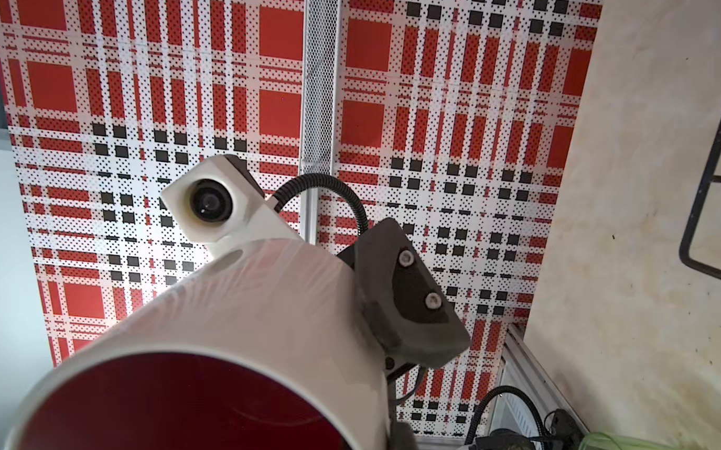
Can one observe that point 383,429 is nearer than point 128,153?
Yes

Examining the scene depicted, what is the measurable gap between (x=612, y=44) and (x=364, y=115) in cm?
36.8

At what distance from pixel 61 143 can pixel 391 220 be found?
0.726 m

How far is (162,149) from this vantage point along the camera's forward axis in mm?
641

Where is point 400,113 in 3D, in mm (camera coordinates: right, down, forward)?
(71, -178, 617)

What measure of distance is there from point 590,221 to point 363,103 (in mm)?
392

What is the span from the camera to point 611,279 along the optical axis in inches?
16.69

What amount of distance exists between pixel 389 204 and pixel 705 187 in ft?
1.553

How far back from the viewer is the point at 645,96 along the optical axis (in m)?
0.409

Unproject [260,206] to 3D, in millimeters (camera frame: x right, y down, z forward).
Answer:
(-49, -8, 181)

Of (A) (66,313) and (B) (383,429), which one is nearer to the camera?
(B) (383,429)

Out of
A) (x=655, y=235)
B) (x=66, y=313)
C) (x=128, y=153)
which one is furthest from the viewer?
(x=66, y=313)

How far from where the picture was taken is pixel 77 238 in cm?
67.7

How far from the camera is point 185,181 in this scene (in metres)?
0.176

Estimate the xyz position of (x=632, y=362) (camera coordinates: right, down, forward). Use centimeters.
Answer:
(31.0, 14.8, 37.6)

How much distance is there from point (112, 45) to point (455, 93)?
563 mm

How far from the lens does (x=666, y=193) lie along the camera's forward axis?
36.1cm

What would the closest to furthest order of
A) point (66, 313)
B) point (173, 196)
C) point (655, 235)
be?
point (173, 196) → point (655, 235) → point (66, 313)

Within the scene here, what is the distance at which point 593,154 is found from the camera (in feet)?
1.610

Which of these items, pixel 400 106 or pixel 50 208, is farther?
pixel 50 208

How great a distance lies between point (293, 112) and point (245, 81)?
0.089 metres

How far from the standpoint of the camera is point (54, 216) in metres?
0.670

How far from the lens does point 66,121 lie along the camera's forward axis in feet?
2.081
